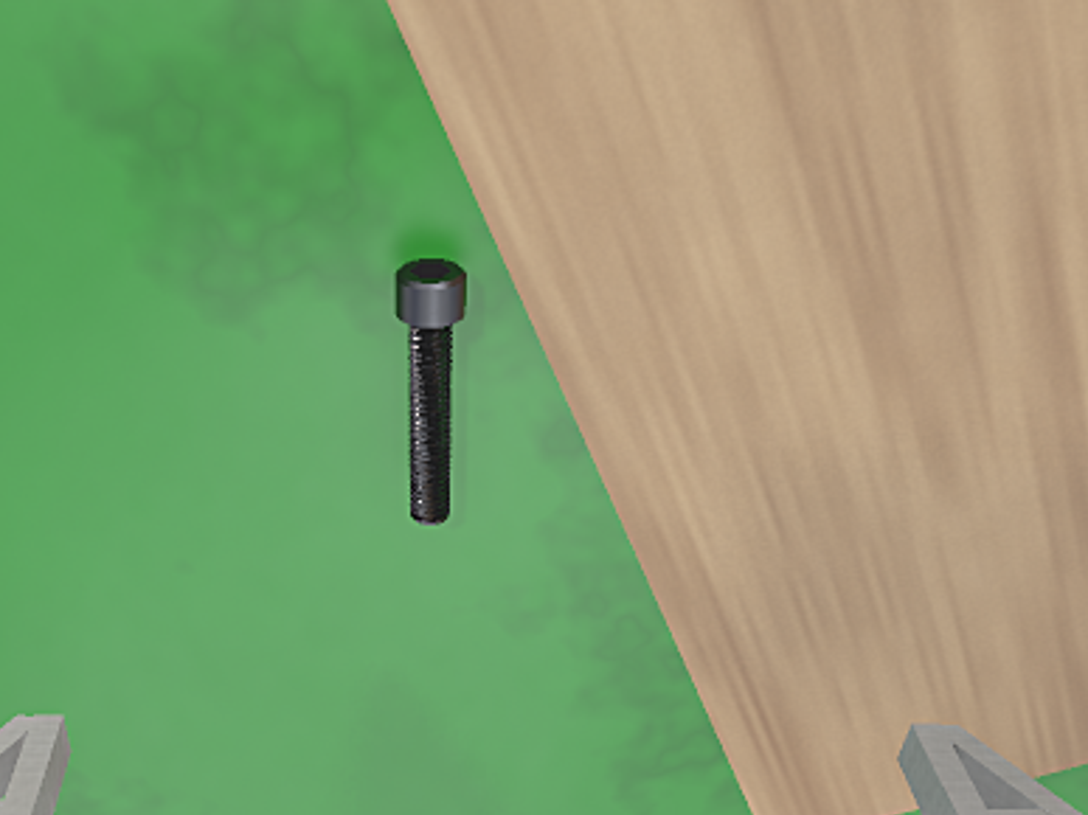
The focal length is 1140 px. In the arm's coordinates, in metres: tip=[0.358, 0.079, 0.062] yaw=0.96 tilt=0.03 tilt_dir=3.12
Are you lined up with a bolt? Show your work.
Bolt: at (428, 363)
Spot straight below the gripper: (461, 397)
Gap right in the image ≈ -0.005 m
Gap up in the image ≈ 0.009 m
Image right, in the arm's axes = (cos(yaw), sin(yaw)) = (cos(0.96), sin(0.96)) = (0.574, 0.819)
Image up, in the arm's axes = (-sin(yaw), cos(yaw)) = (-0.819, 0.574)
Move = gap right * image right + gap up * image up = -0.005 * (0.574, 0.819) + 0.009 * (-0.819, 0.574) = (-0.010, 0.001) m
New position = tip + move = (0.358, 0.079) + (-0.010, 0.001) = (0.348, 0.080) m
Distance to move = sqrt((-0.010)^2 + 0.001^2) = 0.010 m
Lined up (within 0.02 m)? 0.010 < 0.02, so yes
